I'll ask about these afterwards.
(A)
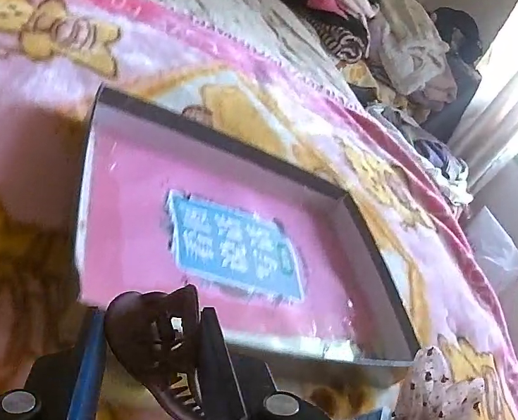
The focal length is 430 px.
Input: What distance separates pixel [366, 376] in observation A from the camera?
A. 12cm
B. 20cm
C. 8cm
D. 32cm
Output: D.
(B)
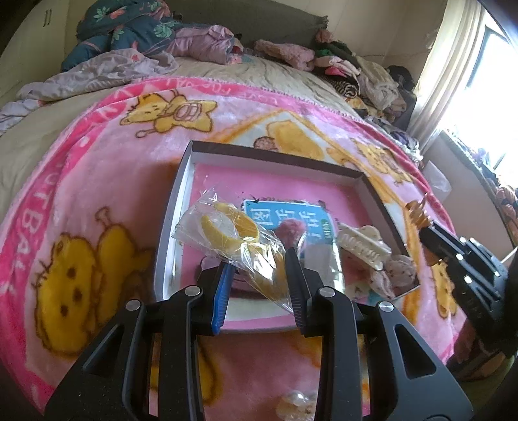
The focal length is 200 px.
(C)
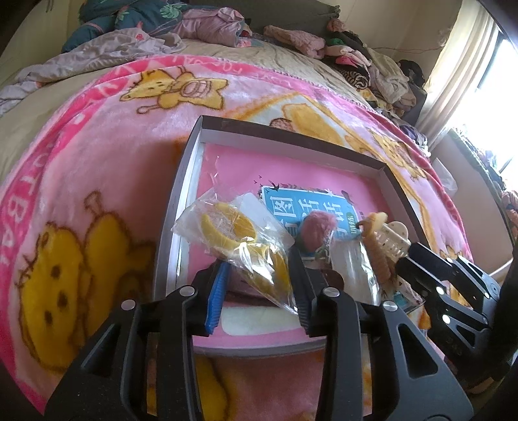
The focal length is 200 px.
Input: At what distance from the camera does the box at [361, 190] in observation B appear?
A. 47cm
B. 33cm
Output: B.
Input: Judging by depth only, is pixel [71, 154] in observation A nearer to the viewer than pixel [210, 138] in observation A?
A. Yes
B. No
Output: A.
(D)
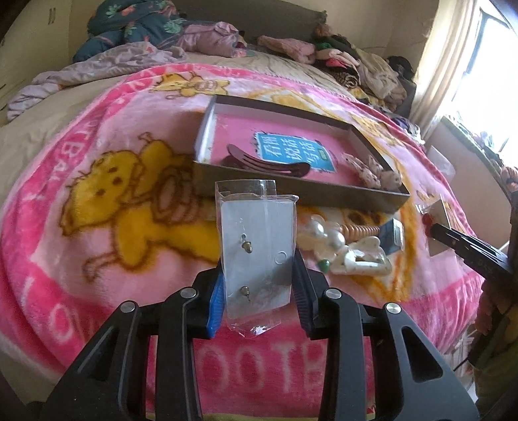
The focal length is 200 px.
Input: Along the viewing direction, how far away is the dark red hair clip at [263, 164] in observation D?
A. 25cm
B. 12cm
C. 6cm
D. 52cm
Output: A.
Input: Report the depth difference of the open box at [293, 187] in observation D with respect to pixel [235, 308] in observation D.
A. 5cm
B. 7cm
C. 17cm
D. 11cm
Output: D.
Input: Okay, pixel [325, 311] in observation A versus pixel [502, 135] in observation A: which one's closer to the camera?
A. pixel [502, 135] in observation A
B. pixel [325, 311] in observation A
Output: B.
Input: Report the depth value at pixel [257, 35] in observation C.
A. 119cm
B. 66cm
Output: A.
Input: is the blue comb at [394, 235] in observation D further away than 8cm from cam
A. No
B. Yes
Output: B.
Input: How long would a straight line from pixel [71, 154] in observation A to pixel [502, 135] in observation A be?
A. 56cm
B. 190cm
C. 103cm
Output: B.
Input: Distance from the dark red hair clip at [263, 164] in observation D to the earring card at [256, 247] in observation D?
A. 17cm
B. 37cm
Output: A.
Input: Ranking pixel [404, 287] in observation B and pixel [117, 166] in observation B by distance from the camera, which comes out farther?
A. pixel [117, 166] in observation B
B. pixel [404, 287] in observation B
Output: A.
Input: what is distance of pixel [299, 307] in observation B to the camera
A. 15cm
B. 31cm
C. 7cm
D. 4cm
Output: C.
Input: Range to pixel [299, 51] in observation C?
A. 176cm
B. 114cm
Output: B.
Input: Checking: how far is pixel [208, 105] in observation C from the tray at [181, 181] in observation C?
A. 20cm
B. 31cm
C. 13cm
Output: A.
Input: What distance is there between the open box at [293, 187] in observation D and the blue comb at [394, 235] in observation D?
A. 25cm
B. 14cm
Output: B.
